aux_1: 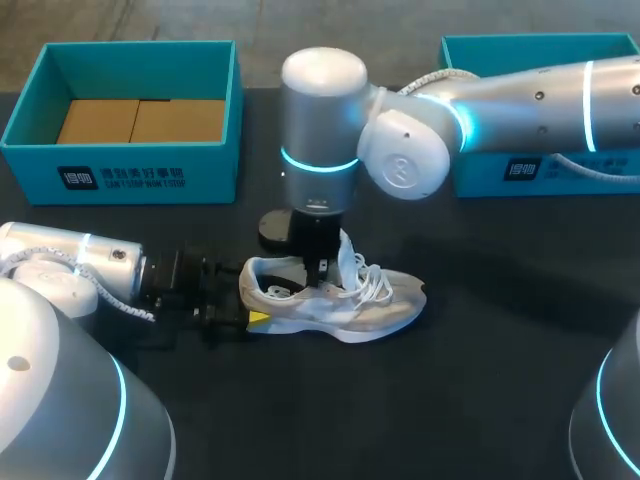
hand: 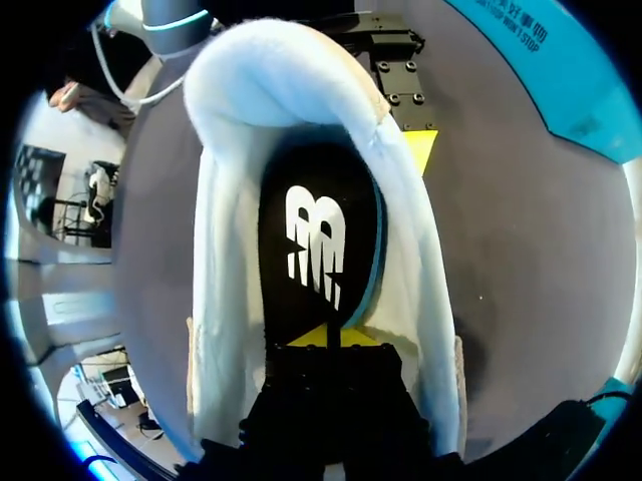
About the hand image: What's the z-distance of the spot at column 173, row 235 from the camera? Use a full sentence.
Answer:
The spot at column 173, row 235 sits 6.7 in from the camera.
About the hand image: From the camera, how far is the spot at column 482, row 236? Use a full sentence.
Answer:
The distance from the camera to the spot at column 482, row 236 is 4.8 in.
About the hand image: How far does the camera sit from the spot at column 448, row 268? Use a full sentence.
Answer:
Looking through the camera, the spot at column 448, row 268 is about 5.0 in away.
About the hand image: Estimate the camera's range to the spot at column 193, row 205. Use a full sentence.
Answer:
The distance between the lens and the spot at column 193, row 205 is 6.6 in.
